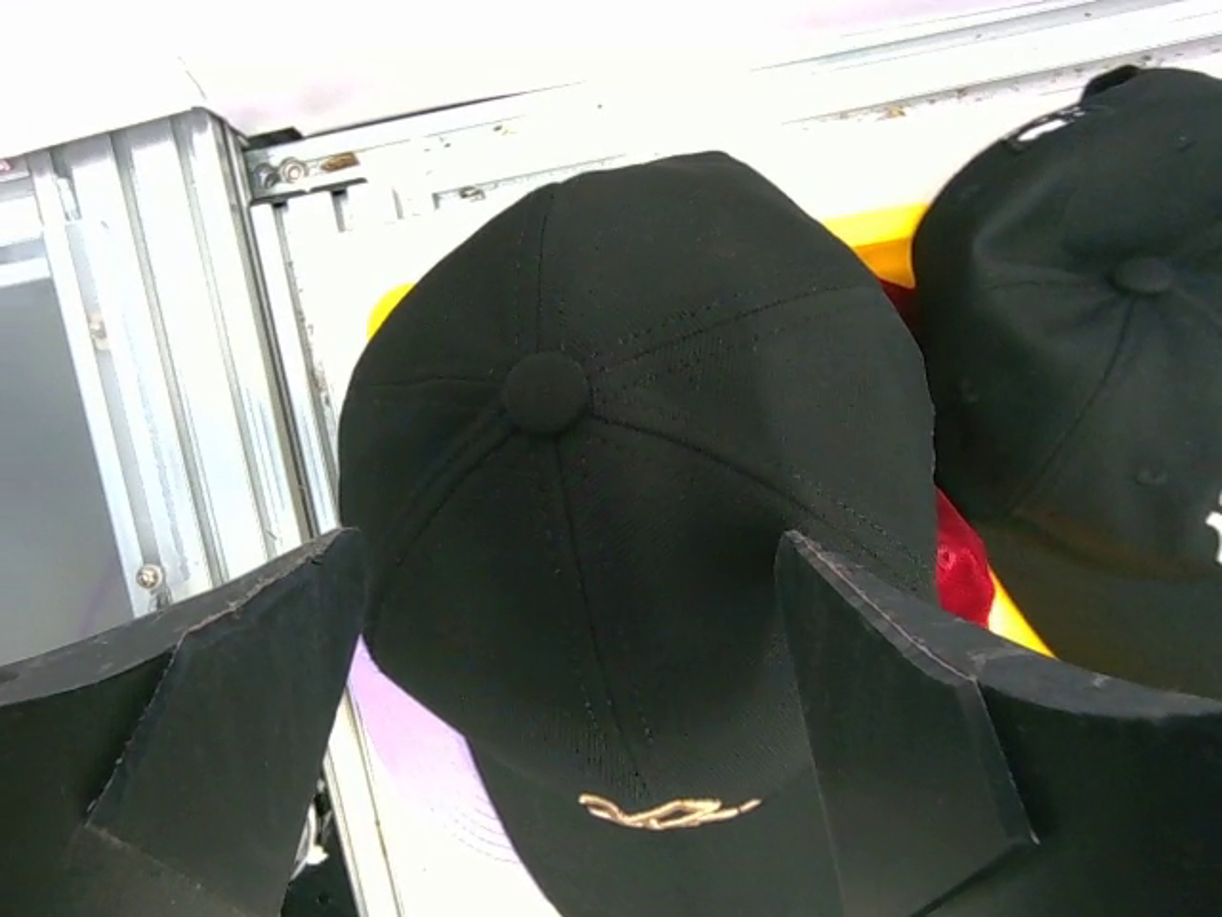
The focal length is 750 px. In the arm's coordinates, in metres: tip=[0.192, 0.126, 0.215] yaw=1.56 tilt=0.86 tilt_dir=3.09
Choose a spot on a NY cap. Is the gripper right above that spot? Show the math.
NY cap: at (1089, 383)
Where the gripper would land: (569, 550)
Gap right in the image ≈ 0.171 m
Gap up in the image ≈ 0.041 m
Image right, in the arm's axes = (cos(yaw), sin(yaw)) = (cos(1.56), sin(1.56)) = (0.011, 1.000)
Image up, in the arm's axes = (-sin(yaw), cos(yaw)) = (-1.000, 0.011)
Move = gap right · image right + gap up · image up = 0.171 · (0.011, 1.000) + 0.041 · (-1.000, 0.011) = (-0.039, 0.171) m
Target = tip + move = (0.192, 0.126) + (-0.039, 0.171) = (0.153, 0.297) m
Length of the move = √((-0.039)² + 0.171²) = 0.175 m
Lined up (within 0.02 m)? 0.175 ≥ 0.02, so no
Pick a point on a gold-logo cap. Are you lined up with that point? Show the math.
Gold-logo cap: at (611, 478)
Where the gripper would land: (569, 550)
Gap right in the image ≈ 0.009 m
Gap up in the image ≈ 0.014 m
Image right, in the arm's axes = (cos(yaw), sin(yaw)) = (cos(1.56), sin(1.56)) = (0.011, 1.000)
Image up, in the arm's axes = (-sin(yaw), cos(yaw)) = (-1.000, 0.011)
Move = gap right · image right + gap up · image up = 0.009 · (0.011, 1.000) + 0.014 · (-1.000, 0.011) = (-0.014, 0.009) m
Target = tip + move = (0.192, 0.126) + (-0.014, 0.009) = (0.178, 0.135) m
Length of the move = √((-0.014)² + 0.009²) = 0.017 m
Lined up (within 0.02 m)? 0.017 < 0.02, so yes
